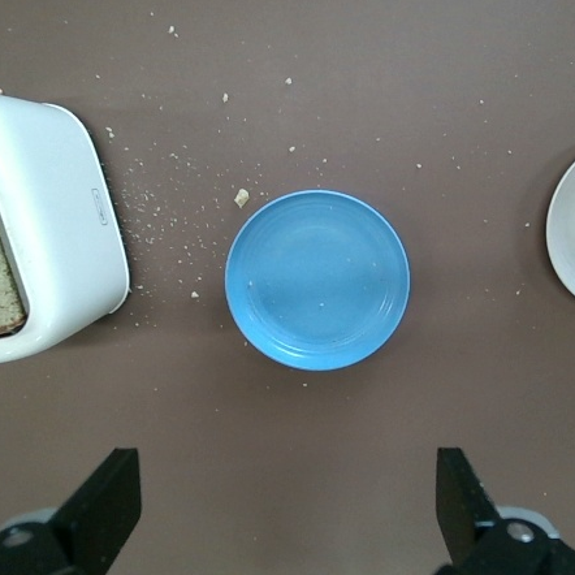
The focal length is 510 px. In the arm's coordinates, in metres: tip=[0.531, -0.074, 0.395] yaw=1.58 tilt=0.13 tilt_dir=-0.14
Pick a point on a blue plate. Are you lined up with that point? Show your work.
Blue plate: pixel (315, 269)
Going straight down, the gripper lands at: (319, 247)
Error right in the image: about -0.004 m
Error up in the image: about -0.025 m
Image right, in the arm's axes = (cos(yaw), sin(yaw)) = (cos(1.58), sin(1.58)) = (-0.009, 1.000)
Image up, in the arm's axes = (-sin(yaw), cos(yaw)) = (-1.000, -0.009)
Move = error right * image right + error up * image up = -0.004 * (-0.009, 1.000) + (-0.025) * (-1.000, -0.009) = (0.025, -0.004) m
Goal = tip + move = (0.531, -0.074) + (0.025, -0.004) = (0.556, -0.078) m
Length of the move = sqrt(0.025^2 + (-0.004)^2) = 0.025 m
Lined up (within 0.02 m)? 0.025 >= 0.02, so no
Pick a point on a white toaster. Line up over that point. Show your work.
White toaster: pixel (26, 151)
Going straight down, the gripper lands at: (319, 247)
Error right in the image: about -0.232 m
Error up in the image: about 0.106 m
Image right, in the arm's axes = (cos(yaw), sin(yaw)) = (cos(1.58), sin(1.58)) = (-0.009, 1.000)
Image up, in the arm's axes = (-sin(yaw), cos(yaw)) = (-1.000, -0.009)
Move = error right * image right + error up * image up = -0.232 * (-0.009, 1.000) + 0.106 * (-1.000, -0.009) = (-0.104, -0.233) m
Goal = tip + move = (0.531, -0.074) + (-0.104, -0.233) = (0.427, -0.307) m
Length of the move = sqrt((-0.104)^2 + (-0.233)^2) = 0.255 m
Already lined up (within 0.02 m)? 0.255 >= 0.02, so no
